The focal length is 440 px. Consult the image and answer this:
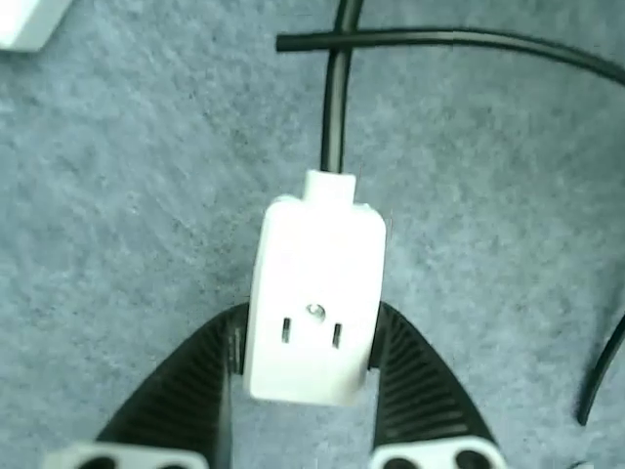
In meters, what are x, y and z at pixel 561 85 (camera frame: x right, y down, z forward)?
(0.083, -0.052, 0.155)

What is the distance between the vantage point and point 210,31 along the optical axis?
5.70 inches

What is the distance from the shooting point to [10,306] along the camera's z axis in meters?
0.177

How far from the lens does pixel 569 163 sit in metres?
0.164

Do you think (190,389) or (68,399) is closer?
(190,389)

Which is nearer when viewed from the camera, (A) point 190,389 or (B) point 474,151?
(A) point 190,389

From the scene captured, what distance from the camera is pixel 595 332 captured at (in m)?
0.189

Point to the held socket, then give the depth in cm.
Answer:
[312,254], 11.1 cm

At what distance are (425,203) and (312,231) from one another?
7.1cm

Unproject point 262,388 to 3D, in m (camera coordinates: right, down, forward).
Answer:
(-0.016, 0.040, 0.114)

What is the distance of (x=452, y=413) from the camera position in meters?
0.085

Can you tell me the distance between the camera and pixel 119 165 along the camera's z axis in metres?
0.158

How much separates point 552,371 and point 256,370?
0.480 feet

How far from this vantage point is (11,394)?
19.3 centimetres

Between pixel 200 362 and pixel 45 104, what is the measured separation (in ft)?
0.366

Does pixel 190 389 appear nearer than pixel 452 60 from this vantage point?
Yes

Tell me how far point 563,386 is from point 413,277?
91 mm

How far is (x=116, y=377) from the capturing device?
191mm
